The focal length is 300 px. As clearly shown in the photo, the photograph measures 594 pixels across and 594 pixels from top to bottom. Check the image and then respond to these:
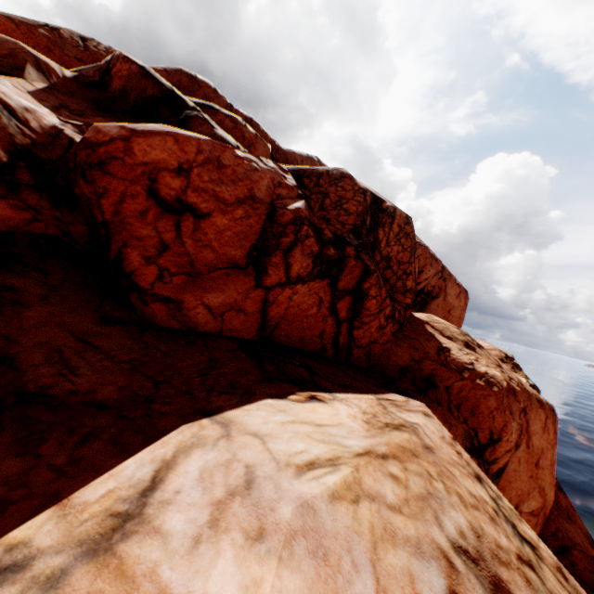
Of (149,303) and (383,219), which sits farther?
(383,219)

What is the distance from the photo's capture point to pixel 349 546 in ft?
9.60

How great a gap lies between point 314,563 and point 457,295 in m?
34.7

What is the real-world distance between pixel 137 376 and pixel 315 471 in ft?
13.1

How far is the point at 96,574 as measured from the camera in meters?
2.45

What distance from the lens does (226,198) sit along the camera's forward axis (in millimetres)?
9258

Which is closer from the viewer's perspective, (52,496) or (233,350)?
(52,496)

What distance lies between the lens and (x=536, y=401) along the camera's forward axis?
62.4 feet

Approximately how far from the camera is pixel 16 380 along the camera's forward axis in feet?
15.6

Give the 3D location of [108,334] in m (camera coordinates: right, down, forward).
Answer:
(-4.31, 0.86, 6.79)

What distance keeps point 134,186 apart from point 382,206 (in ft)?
33.1

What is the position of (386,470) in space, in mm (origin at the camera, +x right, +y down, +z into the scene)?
(1193, 2306, 3957)

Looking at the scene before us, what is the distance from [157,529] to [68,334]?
5137 mm

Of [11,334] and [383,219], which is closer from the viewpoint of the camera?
[11,334]

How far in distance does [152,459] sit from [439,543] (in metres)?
3.53

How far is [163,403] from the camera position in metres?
5.05

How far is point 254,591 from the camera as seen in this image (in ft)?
7.57

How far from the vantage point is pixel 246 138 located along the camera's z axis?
69.6 feet

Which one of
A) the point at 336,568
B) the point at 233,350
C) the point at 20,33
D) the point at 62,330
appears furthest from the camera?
the point at 20,33

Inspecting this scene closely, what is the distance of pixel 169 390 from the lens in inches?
221

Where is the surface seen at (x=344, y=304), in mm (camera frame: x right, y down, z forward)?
(1843, 304, 11453)

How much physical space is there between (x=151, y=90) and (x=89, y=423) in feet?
58.7

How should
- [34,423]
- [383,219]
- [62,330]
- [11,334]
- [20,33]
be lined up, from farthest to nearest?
[20,33] > [383,219] > [62,330] > [11,334] > [34,423]
